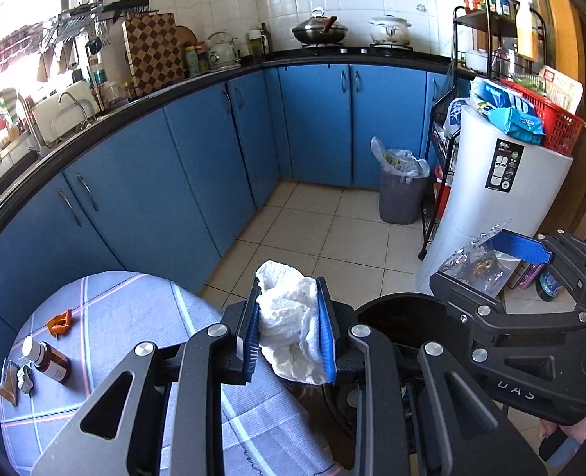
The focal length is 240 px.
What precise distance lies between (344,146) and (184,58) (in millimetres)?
1126

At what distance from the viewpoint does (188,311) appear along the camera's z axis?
9.61 inches

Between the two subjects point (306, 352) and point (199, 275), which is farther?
point (199, 275)

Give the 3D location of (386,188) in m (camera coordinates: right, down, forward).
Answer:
(0.447, -0.234, 1.083)

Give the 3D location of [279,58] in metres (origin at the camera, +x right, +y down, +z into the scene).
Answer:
(-0.072, -1.033, 1.107)

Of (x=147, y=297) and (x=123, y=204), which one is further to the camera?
(x=123, y=204)

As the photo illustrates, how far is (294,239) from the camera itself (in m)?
1.177

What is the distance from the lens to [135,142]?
21.13 inches

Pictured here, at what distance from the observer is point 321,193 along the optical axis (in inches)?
56.50

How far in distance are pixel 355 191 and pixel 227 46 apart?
3.915ft

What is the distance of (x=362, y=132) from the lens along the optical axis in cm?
113.1

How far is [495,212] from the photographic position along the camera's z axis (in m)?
0.470

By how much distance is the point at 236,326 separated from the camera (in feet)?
0.267

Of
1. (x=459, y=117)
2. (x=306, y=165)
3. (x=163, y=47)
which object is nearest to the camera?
(x=459, y=117)

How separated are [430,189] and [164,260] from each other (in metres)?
1.225

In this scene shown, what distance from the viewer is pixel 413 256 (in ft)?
3.329

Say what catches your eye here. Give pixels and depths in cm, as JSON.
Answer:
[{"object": "crumpled white paper towel", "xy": [290, 330], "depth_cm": 9.2}]

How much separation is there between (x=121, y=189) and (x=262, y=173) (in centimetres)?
84.0
